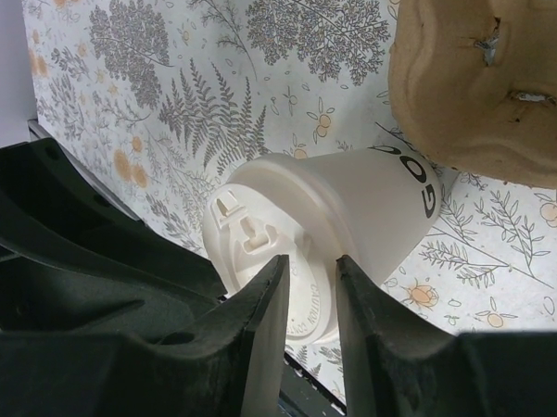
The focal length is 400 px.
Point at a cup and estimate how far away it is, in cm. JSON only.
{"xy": [317, 208], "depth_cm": 15.1}
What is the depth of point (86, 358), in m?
0.032
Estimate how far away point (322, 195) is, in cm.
15.2
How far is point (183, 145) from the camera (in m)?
0.398
